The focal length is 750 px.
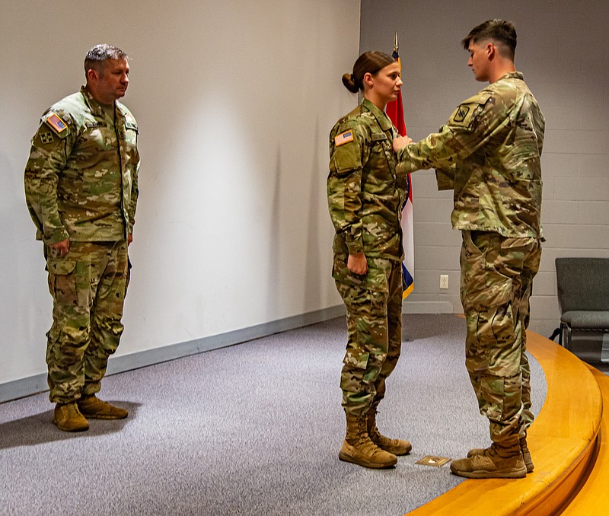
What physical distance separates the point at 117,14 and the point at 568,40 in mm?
4047

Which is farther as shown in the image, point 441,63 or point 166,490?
point 441,63

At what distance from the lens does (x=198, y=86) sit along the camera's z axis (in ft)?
14.9

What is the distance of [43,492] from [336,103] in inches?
173

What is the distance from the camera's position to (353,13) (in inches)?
246

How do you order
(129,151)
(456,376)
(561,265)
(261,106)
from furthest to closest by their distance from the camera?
(561,265)
(261,106)
(456,376)
(129,151)

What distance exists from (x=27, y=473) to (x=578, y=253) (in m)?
5.12

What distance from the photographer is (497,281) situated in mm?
2395

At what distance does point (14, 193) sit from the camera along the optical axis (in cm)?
344

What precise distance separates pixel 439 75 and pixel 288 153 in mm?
1752

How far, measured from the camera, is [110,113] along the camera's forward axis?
3146 mm

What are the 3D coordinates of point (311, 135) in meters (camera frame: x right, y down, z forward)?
(0.06, -0.94, 5.75)

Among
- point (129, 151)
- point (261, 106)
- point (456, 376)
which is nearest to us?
point (129, 151)

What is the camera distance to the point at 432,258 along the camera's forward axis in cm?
652

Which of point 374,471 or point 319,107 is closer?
point 374,471

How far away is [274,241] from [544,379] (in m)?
2.15

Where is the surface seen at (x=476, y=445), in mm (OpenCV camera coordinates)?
(669, 732, 2914)

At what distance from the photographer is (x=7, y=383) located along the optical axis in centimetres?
343

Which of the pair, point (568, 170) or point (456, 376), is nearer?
point (456, 376)

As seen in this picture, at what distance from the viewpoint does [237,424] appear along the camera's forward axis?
316 centimetres

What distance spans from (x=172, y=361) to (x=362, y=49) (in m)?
3.44

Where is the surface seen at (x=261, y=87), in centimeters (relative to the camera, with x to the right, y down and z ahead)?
(-29, -116, 509)

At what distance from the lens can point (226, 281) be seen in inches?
192
